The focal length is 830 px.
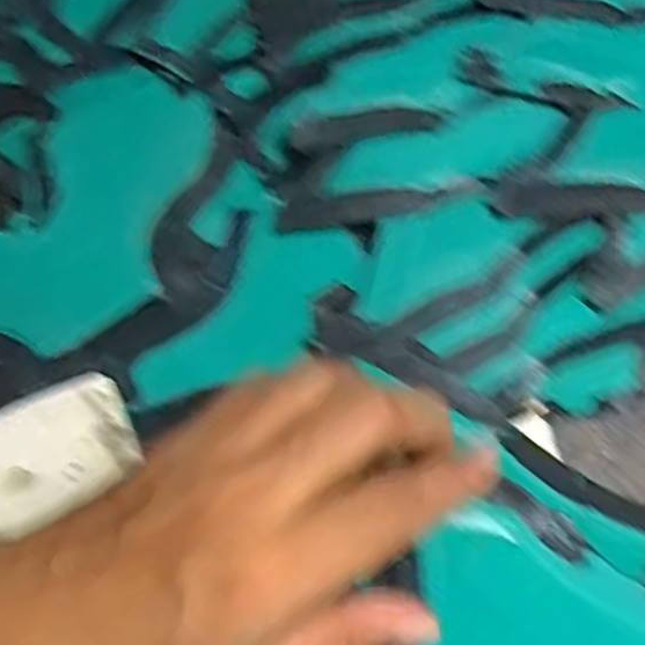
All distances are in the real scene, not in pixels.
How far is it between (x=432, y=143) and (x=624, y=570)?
175mm

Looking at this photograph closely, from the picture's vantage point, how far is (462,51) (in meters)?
0.339

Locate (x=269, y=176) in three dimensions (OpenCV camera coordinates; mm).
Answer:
(-21, -57, 340)

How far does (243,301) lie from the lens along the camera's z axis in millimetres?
330

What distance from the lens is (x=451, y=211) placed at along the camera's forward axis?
12.81 inches

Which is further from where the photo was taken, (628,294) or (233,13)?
(233,13)

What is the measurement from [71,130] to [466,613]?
0.800 feet

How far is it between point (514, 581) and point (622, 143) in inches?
7.02

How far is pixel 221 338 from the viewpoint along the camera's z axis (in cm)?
32.6

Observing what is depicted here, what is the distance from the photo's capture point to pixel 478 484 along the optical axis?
0.778ft

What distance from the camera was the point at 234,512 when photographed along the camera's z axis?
0.664 feet

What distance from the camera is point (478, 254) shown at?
1.056ft

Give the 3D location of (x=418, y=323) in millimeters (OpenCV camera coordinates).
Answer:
(37, 1, 315)

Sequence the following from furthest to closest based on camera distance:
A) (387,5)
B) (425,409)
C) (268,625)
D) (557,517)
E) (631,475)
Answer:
1. (387,5)
2. (631,475)
3. (557,517)
4. (425,409)
5. (268,625)

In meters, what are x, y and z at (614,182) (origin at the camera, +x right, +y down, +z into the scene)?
(0.115, -0.054, 0.327)

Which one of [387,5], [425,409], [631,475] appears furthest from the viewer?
[387,5]

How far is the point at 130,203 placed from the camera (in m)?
0.343

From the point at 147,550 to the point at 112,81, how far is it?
221 mm

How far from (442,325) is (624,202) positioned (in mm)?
88

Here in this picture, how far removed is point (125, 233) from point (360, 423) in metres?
0.164

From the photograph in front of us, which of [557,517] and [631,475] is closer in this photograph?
[557,517]

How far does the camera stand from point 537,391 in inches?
12.33

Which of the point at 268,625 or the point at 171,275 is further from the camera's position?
the point at 171,275
